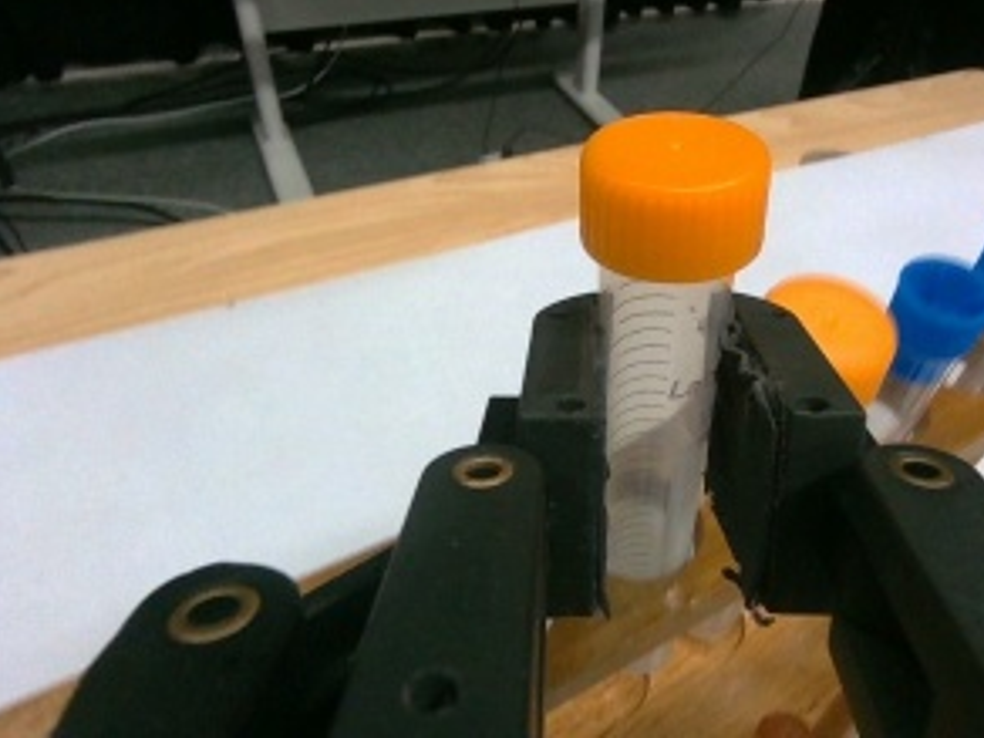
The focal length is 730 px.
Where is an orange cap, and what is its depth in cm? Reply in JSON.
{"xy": [672, 190], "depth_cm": 6.6}
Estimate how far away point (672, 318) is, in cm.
7.6
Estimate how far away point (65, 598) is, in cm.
19.6
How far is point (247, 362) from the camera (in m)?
0.265
